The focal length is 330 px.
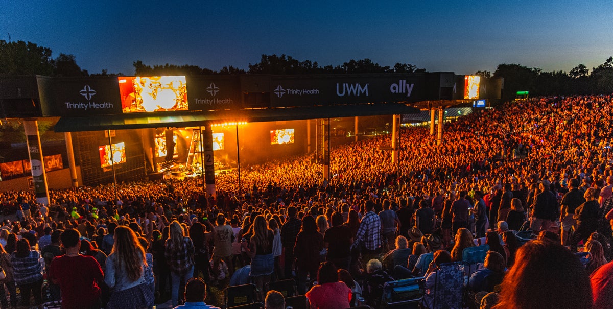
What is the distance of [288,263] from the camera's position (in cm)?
630

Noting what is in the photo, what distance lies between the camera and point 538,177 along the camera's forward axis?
1184 cm

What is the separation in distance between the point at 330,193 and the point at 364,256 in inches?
289

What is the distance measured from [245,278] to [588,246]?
493cm

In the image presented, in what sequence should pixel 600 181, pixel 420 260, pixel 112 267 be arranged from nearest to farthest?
pixel 112 267 < pixel 420 260 < pixel 600 181

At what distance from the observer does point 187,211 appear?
1212cm

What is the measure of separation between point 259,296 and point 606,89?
302 ft

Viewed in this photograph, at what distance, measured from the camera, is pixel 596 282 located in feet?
7.22

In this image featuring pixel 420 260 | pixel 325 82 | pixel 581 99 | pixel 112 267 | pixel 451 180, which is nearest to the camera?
pixel 112 267

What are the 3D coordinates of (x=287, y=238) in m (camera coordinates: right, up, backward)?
(-0.36, -1.56, -6.11)

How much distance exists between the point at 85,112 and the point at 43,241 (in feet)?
33.2

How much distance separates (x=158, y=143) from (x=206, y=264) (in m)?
28.6

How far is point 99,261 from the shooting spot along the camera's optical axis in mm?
5184

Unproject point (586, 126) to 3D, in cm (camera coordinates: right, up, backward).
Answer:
(2195, 220, -2567)

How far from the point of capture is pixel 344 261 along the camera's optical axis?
562 centimetres

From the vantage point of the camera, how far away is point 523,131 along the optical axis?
3114 centimetres

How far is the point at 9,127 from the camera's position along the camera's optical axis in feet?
87.1

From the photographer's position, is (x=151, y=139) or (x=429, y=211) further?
(x=151, y=139)

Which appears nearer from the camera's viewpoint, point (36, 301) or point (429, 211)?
point (36, 301)

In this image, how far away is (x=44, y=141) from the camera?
26.8m

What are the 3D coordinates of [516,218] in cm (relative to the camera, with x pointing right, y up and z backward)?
(488, -148, -761)

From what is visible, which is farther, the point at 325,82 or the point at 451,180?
the point at 325,82

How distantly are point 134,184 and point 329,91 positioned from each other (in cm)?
1568
